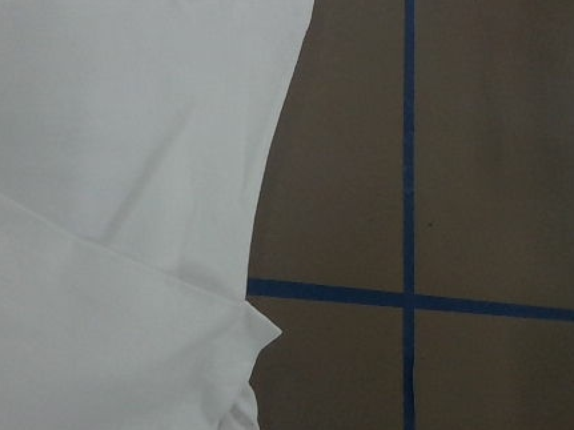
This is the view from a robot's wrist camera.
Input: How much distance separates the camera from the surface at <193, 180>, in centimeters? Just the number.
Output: 35.1
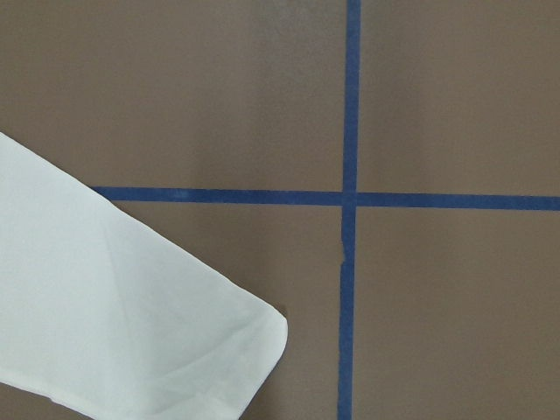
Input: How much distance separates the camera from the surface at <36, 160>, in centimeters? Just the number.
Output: 29.5
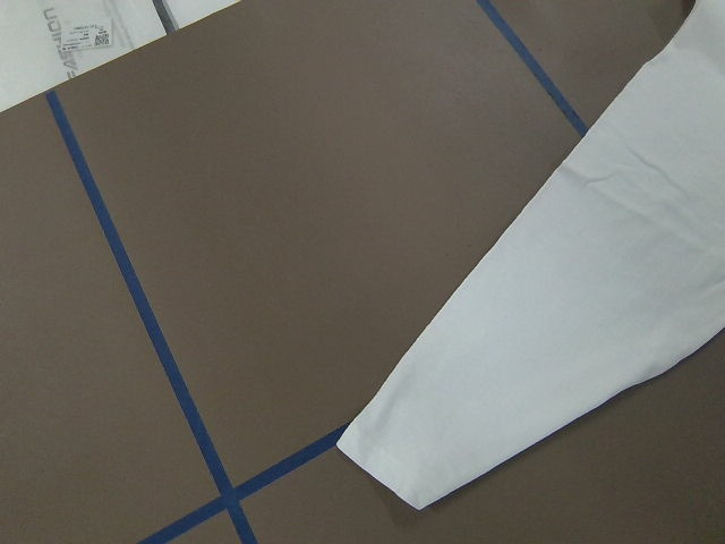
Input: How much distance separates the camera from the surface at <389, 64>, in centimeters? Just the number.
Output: 48.6
